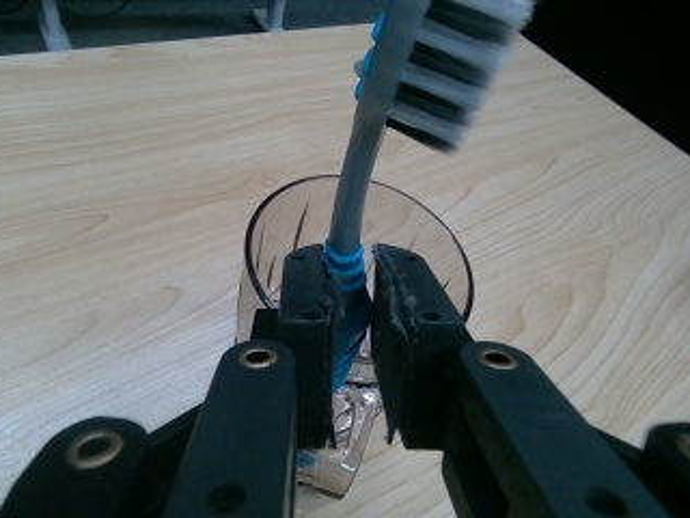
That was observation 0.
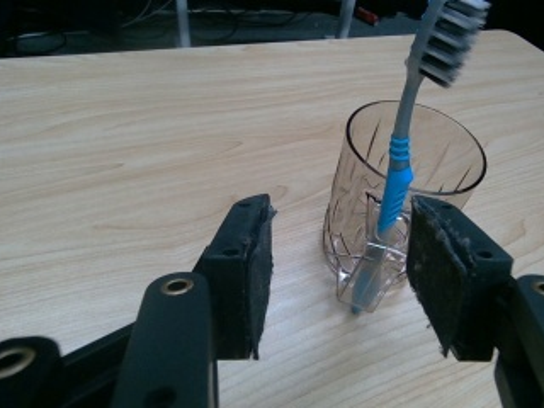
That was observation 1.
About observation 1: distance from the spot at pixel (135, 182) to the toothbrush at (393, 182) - 8 inches.
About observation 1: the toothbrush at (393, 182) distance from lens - 6 inches.
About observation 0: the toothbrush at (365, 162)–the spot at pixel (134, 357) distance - 7 inches.
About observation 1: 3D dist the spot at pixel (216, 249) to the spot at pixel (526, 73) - 23 inches.
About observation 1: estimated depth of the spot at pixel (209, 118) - 14 inches.
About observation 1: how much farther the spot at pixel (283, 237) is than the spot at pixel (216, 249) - 7 inches.
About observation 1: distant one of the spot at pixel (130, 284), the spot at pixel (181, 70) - The spot at pixel (181, 70).
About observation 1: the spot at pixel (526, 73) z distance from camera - 19 inches.
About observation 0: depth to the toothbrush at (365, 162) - 3 inches.
